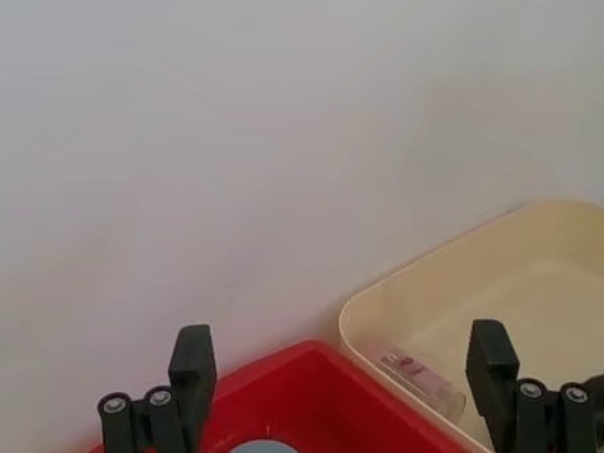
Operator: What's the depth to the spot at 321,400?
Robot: 42.4 centimetres.
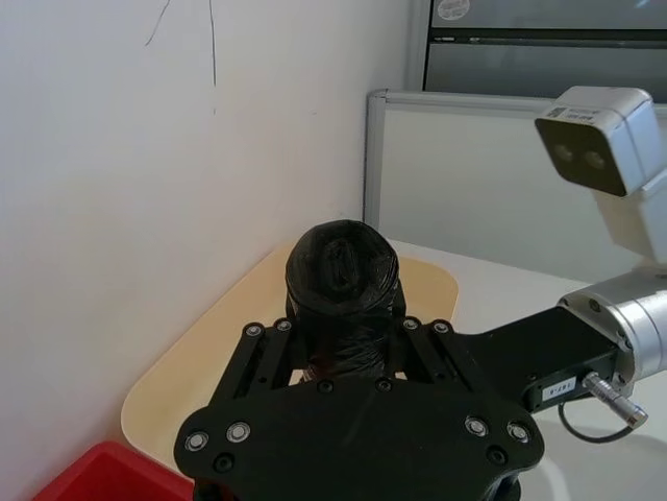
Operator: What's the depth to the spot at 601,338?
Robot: 21.3 centimetres.
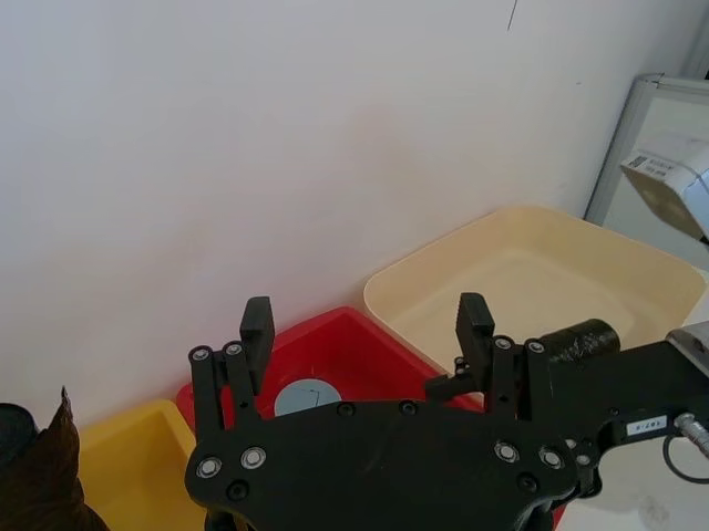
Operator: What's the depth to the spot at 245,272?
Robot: 36.0 centimetres.
